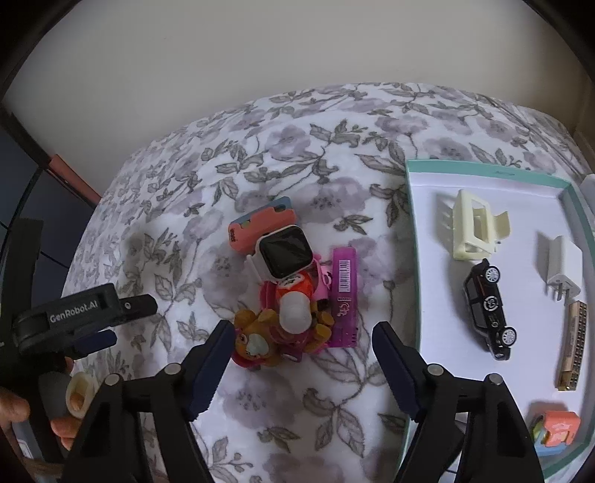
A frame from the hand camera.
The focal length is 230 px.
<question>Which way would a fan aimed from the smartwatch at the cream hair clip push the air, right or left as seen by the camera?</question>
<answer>right</answer>
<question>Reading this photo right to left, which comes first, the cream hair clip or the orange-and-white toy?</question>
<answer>the cream hair clip</answer>
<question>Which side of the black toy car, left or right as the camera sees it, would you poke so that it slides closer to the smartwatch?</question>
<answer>right</answer>
